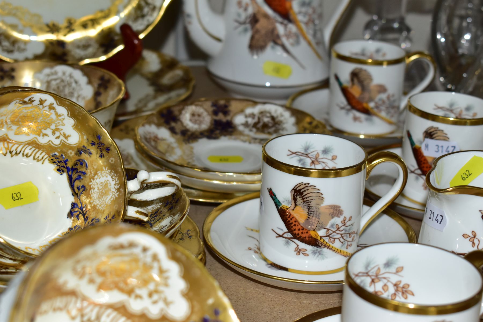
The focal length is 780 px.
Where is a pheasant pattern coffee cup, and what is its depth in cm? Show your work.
Pixel: (317, 200)
Opposite edges: (282, 268), (346, 141)
Apparent span = sqrt((346 - 282)**2 + (268 - 141)**2) = 142 px
Real span ~ 7.6 cm
Depth = focal length * real span / apparent span = 780 * 7.6 / 142 = 41.7 cm
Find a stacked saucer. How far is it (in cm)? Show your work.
Pixel: (217, 140)
Opposite edges: (131, 149), (325, 129)
Apparent span = sqrt((325 - 131)**2 + (149 - 129)**2) = 195 px
Real span ~ 13.9 cm
Depth = focal length * real span / apparent span = 780 * 13.9 / 195 = 55.6 cm
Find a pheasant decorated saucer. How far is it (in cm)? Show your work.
Pixel: (245, 246)
Opposite edges: (205, 240), (414, 242)
Apparent span = sqrt((414 - 205)**2 + (242 - 240)**2) = 209 px
Real span ~ 11.8 cm
Depth = focal length * real span / apparent span = 780 * 11.8 / 209 = 44.0 cm
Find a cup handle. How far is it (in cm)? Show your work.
Pixel: (393, 189)
Opposite edges: (359, 234), (394, 153)
Apparent span = sqrt((394 - 359)**2 + (234 - 153)**2) = 88 px
Real span ~ 4.8 cm
Depth = focal length * real span / apparent span = 780 * 4.8 / 88 = 42.5 cm
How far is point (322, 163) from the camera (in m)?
0.45
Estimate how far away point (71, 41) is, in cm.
59.5
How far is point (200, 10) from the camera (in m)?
0.60
